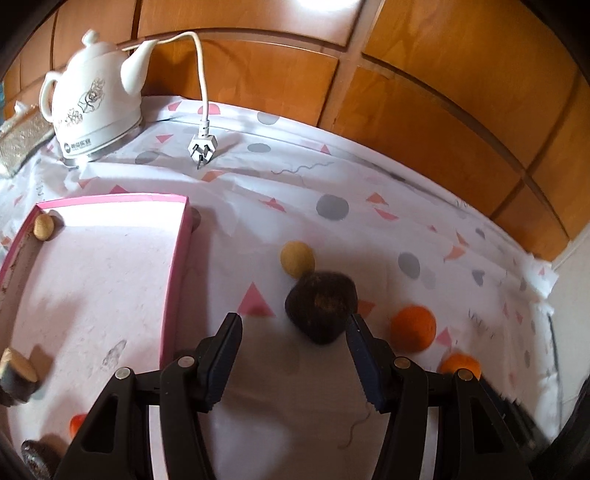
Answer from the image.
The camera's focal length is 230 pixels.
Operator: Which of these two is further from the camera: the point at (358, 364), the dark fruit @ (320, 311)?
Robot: the dark fruit @ (320, 311)
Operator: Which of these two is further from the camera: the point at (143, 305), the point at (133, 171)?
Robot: the point at (133, 171)
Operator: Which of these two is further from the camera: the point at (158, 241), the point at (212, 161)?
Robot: the point at (212, 161)
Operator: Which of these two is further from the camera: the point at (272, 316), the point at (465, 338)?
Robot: the point at (465, 338)
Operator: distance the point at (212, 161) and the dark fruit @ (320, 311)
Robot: approximately 8.1 in
